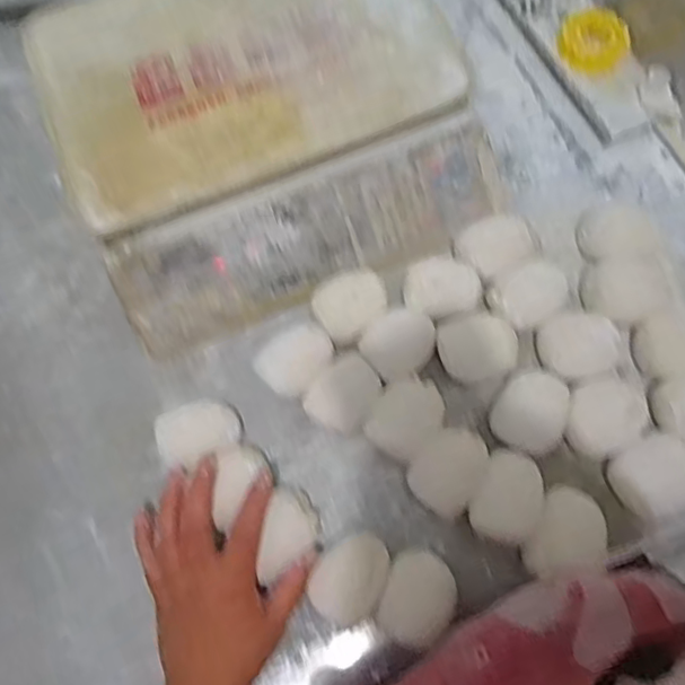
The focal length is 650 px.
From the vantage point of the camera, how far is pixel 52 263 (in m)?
0.60

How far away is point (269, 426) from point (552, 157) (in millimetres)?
360

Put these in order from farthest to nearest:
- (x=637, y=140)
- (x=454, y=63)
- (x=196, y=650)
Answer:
(x=637, y=140)
(x=454, y=63)
(x=196, y=650)

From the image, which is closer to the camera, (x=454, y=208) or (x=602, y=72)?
(x=454, y=208)

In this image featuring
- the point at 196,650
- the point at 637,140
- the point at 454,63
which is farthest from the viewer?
the point at 637,140

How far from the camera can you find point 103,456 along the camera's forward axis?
555 millimetres

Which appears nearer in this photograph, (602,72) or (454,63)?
(454,63)

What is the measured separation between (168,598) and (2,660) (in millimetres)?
154

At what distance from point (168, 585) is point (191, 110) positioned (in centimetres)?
36.4

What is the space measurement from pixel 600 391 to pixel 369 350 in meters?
0.18

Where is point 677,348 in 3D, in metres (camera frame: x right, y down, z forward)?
(0.270, 0.003, 0.527)

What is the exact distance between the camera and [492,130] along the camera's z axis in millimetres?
611

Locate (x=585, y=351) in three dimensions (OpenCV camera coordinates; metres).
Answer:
(0.189, 0.006, 0.510)

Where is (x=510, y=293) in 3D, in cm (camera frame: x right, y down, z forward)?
(13.6, -4.0, 52.4)

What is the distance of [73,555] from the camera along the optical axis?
0.53m

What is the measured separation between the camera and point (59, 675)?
0.51 m

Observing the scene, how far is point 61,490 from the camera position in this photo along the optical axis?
1.763ft

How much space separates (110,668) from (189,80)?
46.2 cm

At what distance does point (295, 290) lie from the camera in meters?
0.55

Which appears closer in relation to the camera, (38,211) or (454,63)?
(454,63)

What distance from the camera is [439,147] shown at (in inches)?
20.84

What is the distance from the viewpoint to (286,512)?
484 mm

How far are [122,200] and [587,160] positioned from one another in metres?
0.42
